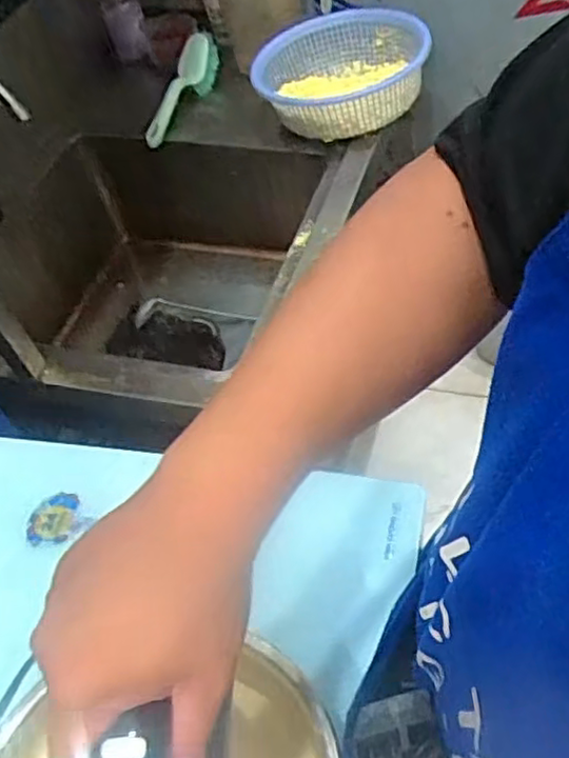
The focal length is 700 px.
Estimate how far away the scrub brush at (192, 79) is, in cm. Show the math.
Edge pixels: (207, 33), (156, 149)
Actual span across the view ≈ 23.6 cm
Span in the image = √((207 - 156)² + (149 - 33)²) = 127 px
Depth = focal length × actual span / span in the image = 700 × 23.6 / 127 = 130.1 cm
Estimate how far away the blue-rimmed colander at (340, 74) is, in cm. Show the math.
Edge pixels: (249, 74), (423, 74)
Actual span across the view ≈ 30.0 cm
Span in the image = 423 - 249 = 174 px
Depth = focal length × actual span / span in the image = 700 × 30.0 / 174 = 120.7 cm
